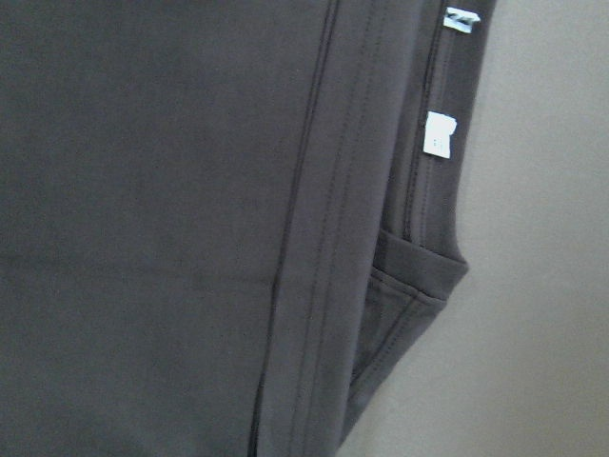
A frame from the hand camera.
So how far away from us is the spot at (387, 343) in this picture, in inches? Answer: 7.6 inches
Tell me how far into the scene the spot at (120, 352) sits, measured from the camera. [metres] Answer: 0.177 metres
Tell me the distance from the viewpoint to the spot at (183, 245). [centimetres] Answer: 18.1 centimetres
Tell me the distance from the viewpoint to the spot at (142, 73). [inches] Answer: 7.0 inches
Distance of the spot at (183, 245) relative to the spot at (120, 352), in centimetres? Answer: 5.0 centimetres
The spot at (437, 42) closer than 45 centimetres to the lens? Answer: yes
